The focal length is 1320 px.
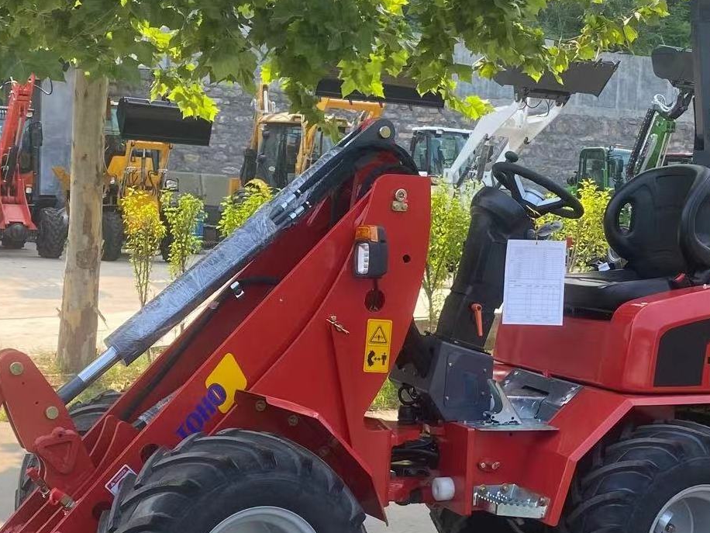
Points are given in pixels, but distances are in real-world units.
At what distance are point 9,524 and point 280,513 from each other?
1.14 m

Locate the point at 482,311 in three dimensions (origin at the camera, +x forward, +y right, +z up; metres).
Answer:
(5.10, 0.49, -0.17)

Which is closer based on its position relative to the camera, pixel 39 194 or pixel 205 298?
pixel 205 298

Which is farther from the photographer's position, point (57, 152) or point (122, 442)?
point (57, 152)

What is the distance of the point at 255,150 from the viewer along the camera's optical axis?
86.1 feet

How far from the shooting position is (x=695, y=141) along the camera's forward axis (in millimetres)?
6139

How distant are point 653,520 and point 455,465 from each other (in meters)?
0.76

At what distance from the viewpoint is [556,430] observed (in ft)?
16.5

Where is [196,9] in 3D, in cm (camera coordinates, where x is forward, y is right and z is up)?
(698, -83, 133)

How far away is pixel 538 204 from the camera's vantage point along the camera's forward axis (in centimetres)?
519

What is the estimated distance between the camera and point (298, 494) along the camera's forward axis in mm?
4228

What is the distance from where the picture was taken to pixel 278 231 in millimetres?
4731

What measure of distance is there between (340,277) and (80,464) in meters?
1.11

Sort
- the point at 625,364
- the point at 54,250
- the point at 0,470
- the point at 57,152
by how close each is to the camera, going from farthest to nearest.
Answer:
1. the point at 57,152
2. the point at 54,250
3. the point at 0,470
4. the point at 625,364

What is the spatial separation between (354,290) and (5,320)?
1071 centimetres

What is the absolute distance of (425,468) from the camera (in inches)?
202

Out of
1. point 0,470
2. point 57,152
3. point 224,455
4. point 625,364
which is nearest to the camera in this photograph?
point 224,455

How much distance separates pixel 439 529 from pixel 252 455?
6.92 feet

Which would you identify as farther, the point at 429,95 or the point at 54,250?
the point at 54,250

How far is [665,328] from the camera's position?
505cm

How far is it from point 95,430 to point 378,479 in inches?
41.2

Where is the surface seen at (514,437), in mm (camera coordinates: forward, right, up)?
(5010, 606, -653)

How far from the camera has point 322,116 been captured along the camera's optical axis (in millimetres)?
8420
